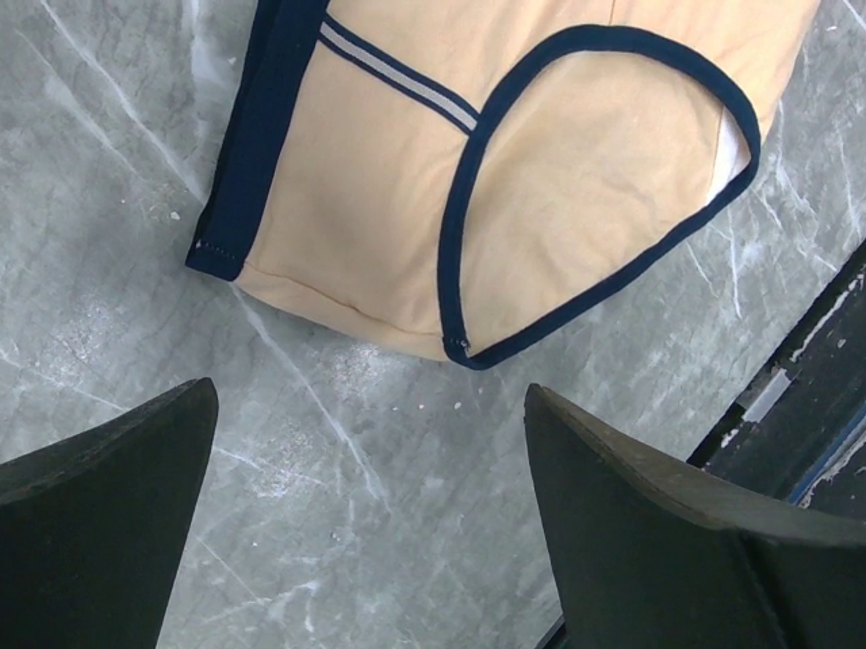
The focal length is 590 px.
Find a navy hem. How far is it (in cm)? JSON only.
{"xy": [586, 37], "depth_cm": 20.5}
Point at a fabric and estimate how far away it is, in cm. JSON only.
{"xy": [483, 149], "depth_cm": 20.8}
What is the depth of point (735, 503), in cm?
7.6
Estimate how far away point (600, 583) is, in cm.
9.5
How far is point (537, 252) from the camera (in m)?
0.228
